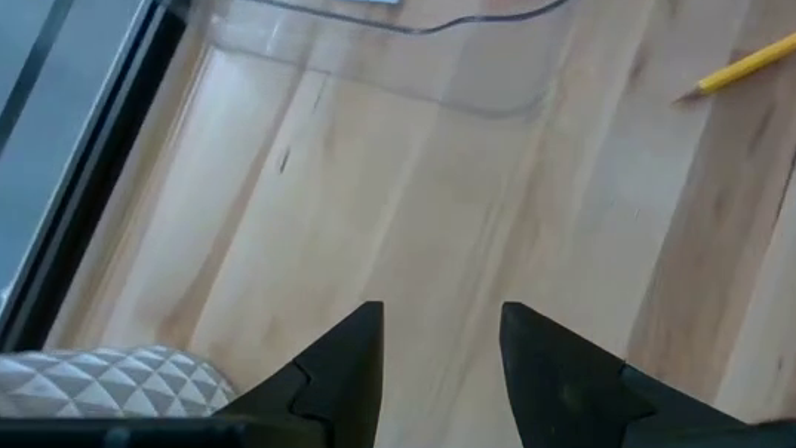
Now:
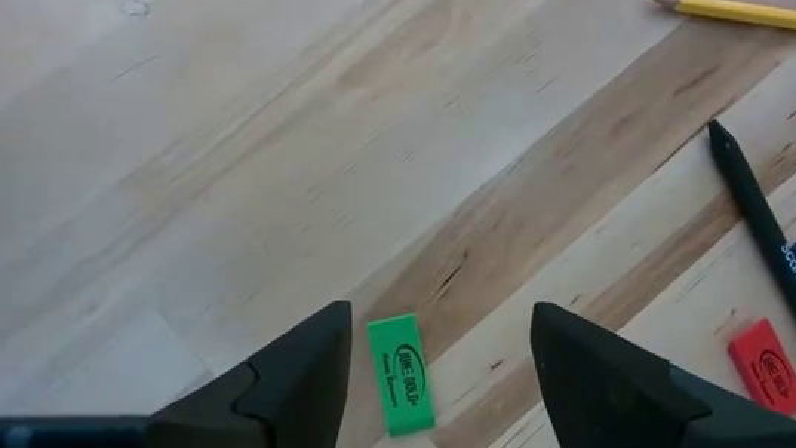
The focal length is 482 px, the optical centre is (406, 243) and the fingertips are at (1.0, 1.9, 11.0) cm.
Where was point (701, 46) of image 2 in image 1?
[745, 102]
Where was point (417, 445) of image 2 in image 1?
out of view
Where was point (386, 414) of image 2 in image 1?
out of view
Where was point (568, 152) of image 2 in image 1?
[690, 247]
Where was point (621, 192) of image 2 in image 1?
[759, 252]
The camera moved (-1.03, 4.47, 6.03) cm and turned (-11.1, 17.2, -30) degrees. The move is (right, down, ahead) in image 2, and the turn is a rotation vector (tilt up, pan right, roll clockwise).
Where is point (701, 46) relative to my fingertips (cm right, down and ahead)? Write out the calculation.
Match in image 1: (745, 102)
Lens distortion: small
Corrected for the turn = (745, 102) rotated by (11.1, -17.2, 30) degrees = (617, 166)
Parallax in y = 166 - 46 = 120 px
Pixels from centre = 166 - 243 = -77 px
Depth = (focal length · move down - pixels from centre · move ahead) / parallax = (482 · 4.47 - (-77) · 6.03) / 120 = (2154.54 - (-464.31)) / 120 = 2618.85 / 120 = 21.8 cm
Right of the camera ≈ 13.5 cm
Down from the camera ≈ -9.0 cm
From the fingertips = (right, down, depth) - fingertips = (13.5, -9.0, 21.8) - (1.0, 1.9, 11.0) = (12.5, -10.9, 10.8) cm
Between the fingers? no
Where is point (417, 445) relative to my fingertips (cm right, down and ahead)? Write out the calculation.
Match in image 1: out of view, so can't triangulate
Depth by eye ≈ 19.6 cm
Right of the camera = (x - centre x) · depth / focal length = (417 - 406) · 19.6 / 482 = 0.4 cm
Down from the camera = (y - centre y) · depth / focal length = (445 - 243) · 19.6 / 482 = 8.2 cm
From the fingertips = (right, down, depth) - fingertips = (0.4, 8.2, 19.6) - (1.0, 1.9, 11.0) = (-0.6, 6.3, 8.6) cm
Between the fingers? no
